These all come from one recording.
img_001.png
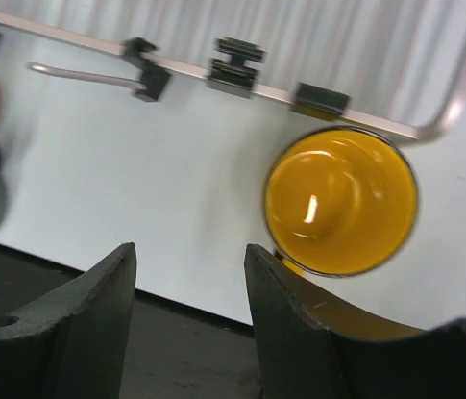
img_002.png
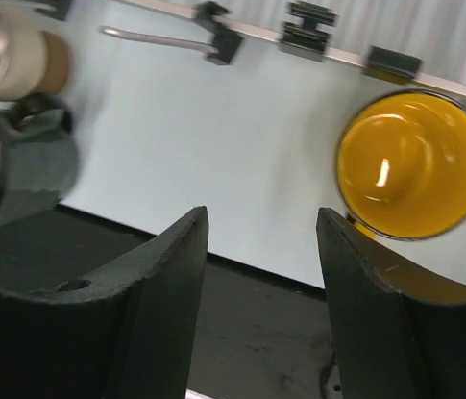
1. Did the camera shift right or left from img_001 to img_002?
left
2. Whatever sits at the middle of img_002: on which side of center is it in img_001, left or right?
left
